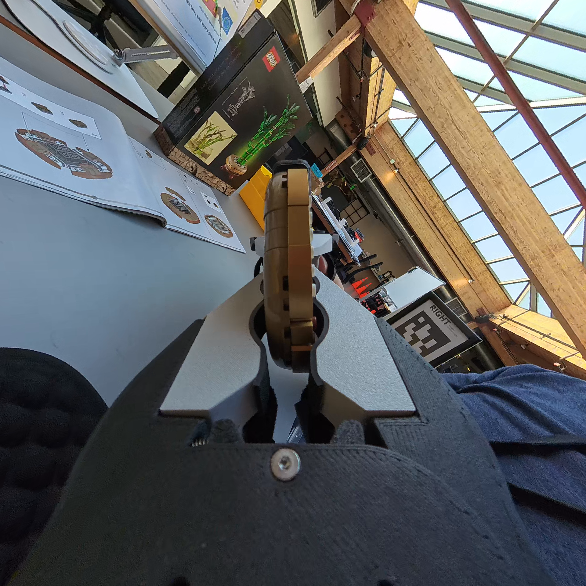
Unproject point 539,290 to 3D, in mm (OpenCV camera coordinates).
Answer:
(3955, -47, 3951)

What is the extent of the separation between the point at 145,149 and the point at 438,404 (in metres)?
0.49

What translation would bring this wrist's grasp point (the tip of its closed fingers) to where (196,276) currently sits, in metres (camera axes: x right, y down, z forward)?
(-0.125, -0.006, 0.167)

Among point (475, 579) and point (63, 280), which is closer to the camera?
point (475, 579)

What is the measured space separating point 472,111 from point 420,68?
3.427 feet

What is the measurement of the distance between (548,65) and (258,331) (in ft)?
24.97

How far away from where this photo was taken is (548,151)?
11.906ft

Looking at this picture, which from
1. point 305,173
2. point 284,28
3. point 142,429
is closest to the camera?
point 142,429

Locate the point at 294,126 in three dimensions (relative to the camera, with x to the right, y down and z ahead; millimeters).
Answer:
(4, -364, 538)

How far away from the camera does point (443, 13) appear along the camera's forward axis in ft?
14.53

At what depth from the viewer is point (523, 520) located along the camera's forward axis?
18.4 centimetres

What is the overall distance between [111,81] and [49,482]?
58.0cm

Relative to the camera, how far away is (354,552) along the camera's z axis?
0.130 feet

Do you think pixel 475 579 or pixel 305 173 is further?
pixel 305 173

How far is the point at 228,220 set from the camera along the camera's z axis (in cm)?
52.7

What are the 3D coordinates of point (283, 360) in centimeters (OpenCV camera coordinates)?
(-0.4, 2.8, 10.0)

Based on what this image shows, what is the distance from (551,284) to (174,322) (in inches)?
214.72

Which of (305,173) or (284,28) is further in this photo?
(284,28)

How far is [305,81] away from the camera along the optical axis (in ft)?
13.66

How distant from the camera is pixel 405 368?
0.246ft

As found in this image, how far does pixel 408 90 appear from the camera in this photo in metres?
3.87

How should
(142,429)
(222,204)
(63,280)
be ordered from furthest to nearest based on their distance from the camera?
(222,204), (63,280), (142,429)

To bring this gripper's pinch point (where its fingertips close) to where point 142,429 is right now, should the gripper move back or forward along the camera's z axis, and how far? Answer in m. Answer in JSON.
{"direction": "back", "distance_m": 0.093}

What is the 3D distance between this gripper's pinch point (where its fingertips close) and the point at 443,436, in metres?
0.11

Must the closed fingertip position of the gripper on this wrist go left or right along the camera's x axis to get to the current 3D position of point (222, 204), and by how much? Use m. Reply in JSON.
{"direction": "left", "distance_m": 0.156}

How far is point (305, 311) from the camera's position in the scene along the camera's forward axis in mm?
90

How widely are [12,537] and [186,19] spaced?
0.61m
